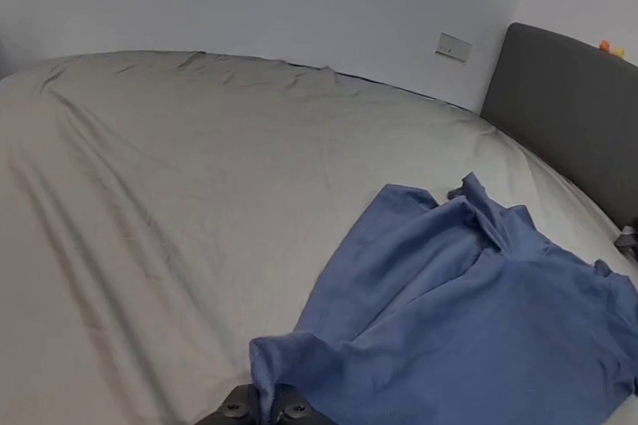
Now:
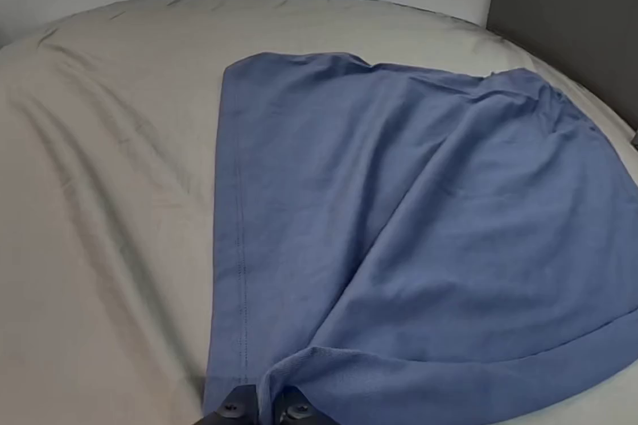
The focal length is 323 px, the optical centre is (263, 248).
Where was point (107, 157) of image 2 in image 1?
[133, 294]
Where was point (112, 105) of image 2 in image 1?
[130, 210]
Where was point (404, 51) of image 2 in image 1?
[416, 160]
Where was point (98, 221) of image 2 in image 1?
[134, 387]
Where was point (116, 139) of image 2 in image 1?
[140, 266]
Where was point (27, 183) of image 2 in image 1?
[38, 307]
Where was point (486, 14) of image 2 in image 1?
[482, 101]
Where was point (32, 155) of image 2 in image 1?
[40, 264]
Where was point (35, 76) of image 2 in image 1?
[38, 135]
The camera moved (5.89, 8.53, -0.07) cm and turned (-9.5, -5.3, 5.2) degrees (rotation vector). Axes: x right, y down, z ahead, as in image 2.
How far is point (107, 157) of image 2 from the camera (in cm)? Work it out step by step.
Match in image 1: (133, 294)
Lens distortion: too large to triangulate
Depth ≈ 26.2 cm
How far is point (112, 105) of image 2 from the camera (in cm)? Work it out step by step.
Match in image 1: (130, 210)
Lens distortion: too large to triangulate
Depth ≈ 33.4 cm
